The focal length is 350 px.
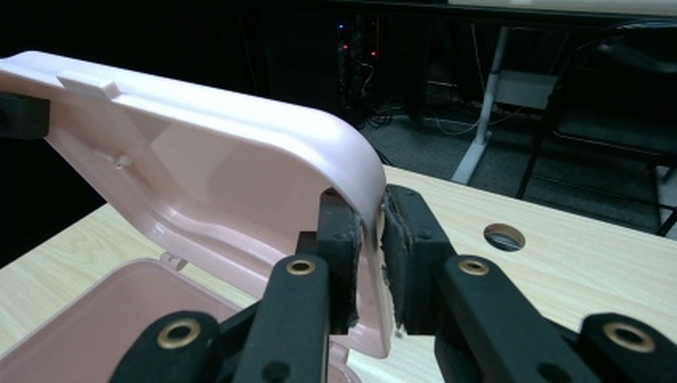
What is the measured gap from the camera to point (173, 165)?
218 millimetres

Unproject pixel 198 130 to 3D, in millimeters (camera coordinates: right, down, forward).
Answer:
(-42, -18, 104)

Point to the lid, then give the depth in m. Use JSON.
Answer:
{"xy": [200, 160], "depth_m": 0.202}

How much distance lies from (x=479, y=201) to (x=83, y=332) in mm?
468

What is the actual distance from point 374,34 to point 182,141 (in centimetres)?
194.2

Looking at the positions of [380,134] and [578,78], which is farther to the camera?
[380,134]

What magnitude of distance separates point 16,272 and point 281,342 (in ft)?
1.832

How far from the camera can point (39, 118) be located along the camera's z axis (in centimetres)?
18.8

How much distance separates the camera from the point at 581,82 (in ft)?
3.322

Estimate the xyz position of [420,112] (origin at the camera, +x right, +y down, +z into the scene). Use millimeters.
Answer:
(392, -372, 1644)

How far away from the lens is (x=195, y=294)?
0.849ft

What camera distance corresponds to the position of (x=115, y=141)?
8.41 inches

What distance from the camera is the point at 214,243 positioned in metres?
0.240

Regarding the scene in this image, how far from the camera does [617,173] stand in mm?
1550

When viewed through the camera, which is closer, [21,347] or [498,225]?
[21,347]

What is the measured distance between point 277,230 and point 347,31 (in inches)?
69.92

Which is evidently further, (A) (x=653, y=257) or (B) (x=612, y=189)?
(B) (x=612, y=189)

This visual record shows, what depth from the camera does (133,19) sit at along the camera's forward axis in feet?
3.783
